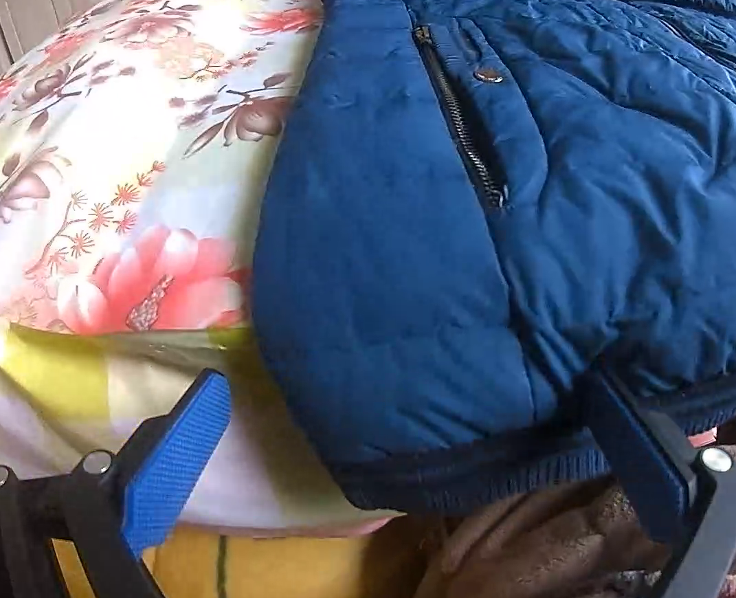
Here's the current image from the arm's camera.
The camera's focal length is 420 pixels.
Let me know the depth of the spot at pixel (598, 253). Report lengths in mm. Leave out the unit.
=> 102
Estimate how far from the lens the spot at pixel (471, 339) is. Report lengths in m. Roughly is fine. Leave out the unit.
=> 0.10
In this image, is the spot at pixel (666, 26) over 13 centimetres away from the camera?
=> yes
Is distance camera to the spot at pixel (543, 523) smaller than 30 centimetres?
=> yes
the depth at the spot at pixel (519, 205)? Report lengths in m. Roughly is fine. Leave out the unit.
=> 0.11
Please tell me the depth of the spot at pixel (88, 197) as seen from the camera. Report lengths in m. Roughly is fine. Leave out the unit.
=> 0.16
